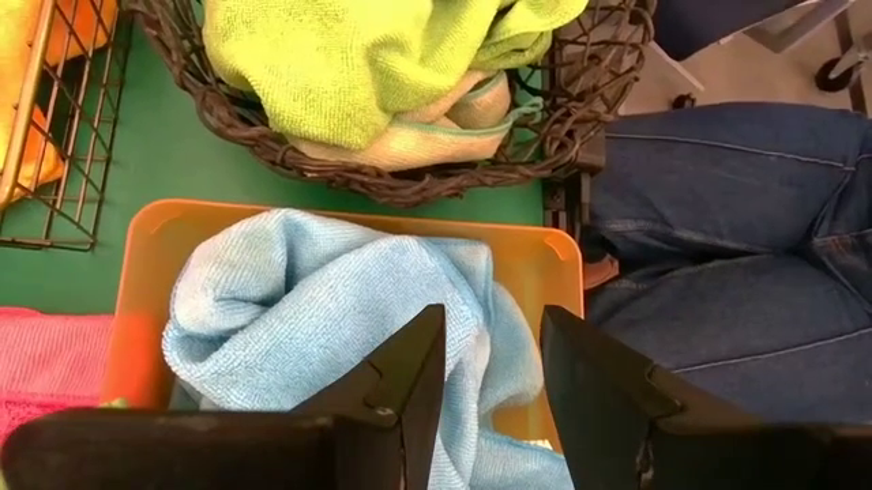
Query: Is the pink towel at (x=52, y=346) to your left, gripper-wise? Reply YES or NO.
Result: YES
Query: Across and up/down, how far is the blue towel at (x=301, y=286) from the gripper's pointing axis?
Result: 7.5 cm left / 3.1 cm down
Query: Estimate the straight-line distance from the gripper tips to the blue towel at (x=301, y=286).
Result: 12.1 cm
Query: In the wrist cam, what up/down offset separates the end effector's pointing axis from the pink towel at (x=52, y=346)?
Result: 7.5 cm down
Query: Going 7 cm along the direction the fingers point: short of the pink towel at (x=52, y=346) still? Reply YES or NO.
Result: YES
